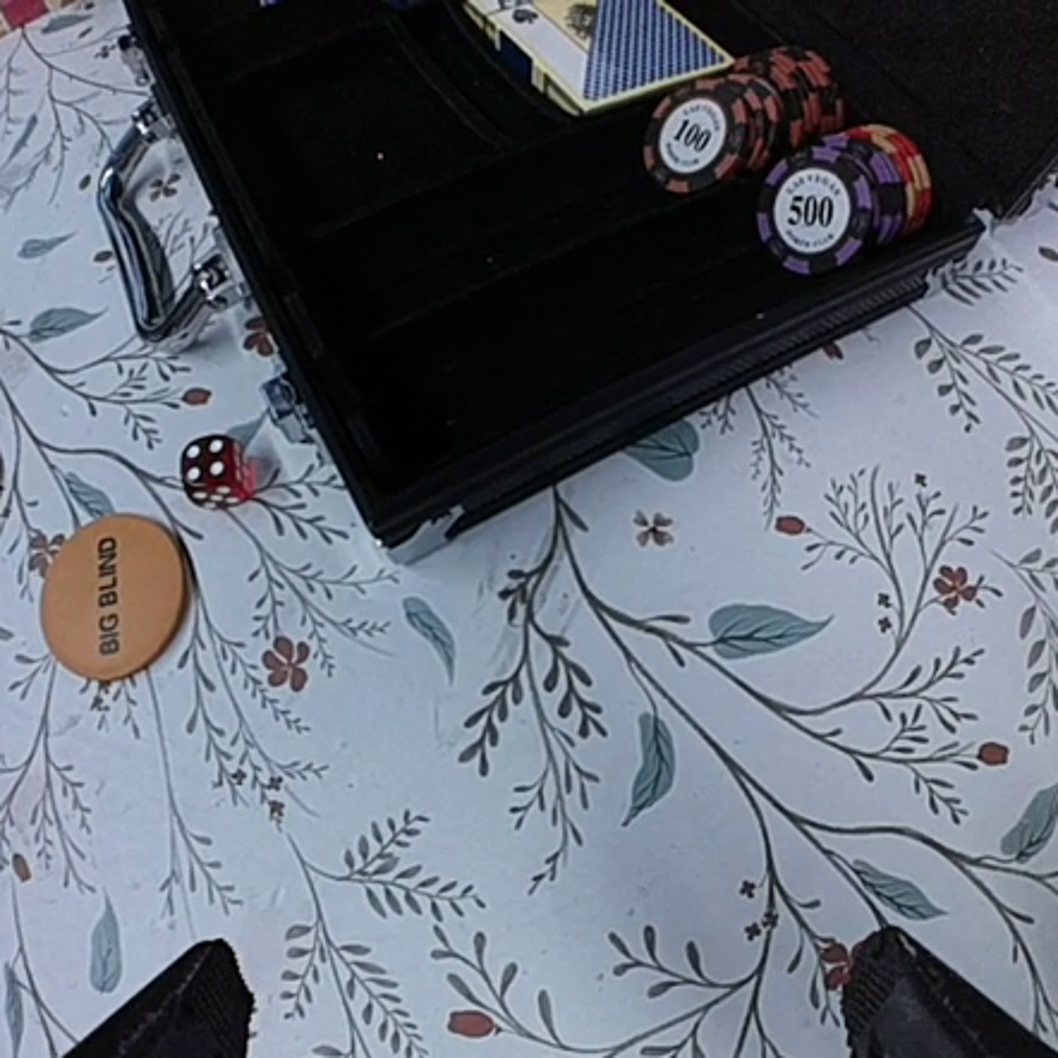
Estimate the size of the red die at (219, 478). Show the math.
True size ≈ 1.9 cm
Endpoints: (219, 436), (219, 506)
Apparent size = 506 - 436 = 70 px
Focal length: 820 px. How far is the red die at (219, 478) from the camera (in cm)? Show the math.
Distance = focal length · true size / apparent size = 820 · 1.9 / 70 = 22.3 cm
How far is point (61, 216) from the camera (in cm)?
26.1
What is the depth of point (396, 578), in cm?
21.2
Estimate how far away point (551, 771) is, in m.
0.195
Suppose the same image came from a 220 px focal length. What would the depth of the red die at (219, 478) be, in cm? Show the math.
Distance = focal length · true size / apparent size = 220 · 1.9 / 70 = 6.0 cm
